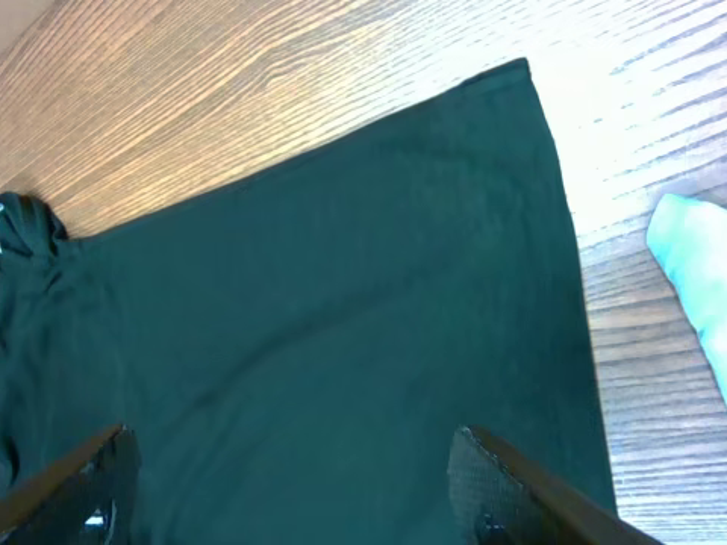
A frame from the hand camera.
Q: Determine whether the fabric at [332, 312] is positioned to the right of the gripper in the frame. Reply YES or NO.
A: YES
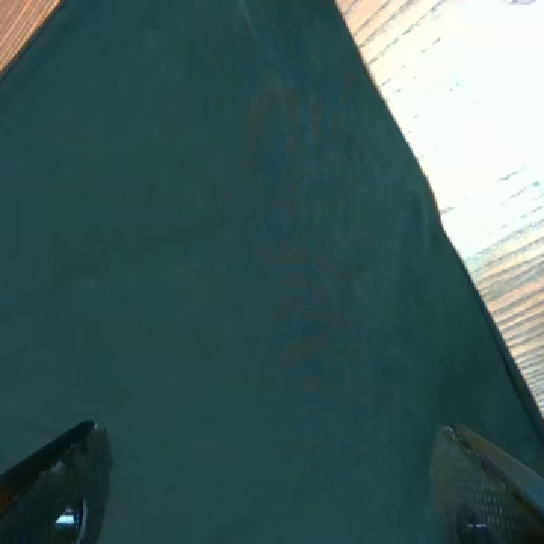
Q: Determine whether the fabric at [154, 262] is positioned to the right of the gripper in the frame. Reply YES or NO.
A: NO
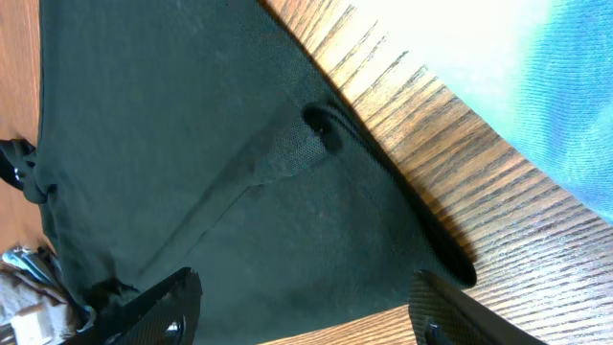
Q: Determine whether the black fabric at [212, 169] is positioned to the right of the gripper in the frame. Reply YES or NO.
A: NO
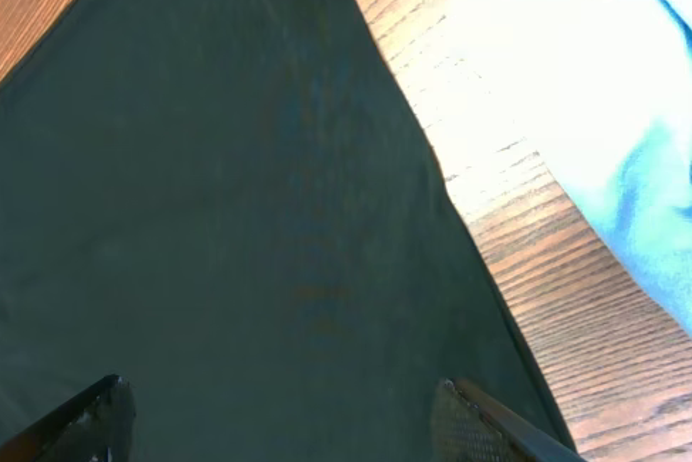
Q: Determine whether the fabric at [176, 226] is positioned to the right of the gripper in the frame. Reply YES or NO.
A: NO
